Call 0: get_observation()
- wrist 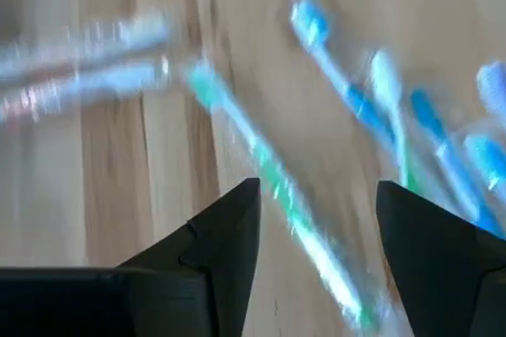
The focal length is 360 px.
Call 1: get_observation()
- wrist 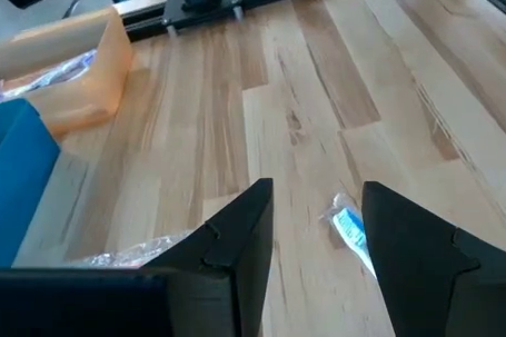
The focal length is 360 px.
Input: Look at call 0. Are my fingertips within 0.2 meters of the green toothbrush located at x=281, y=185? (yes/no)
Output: Yes
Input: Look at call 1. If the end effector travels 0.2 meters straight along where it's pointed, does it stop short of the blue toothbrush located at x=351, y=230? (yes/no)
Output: No
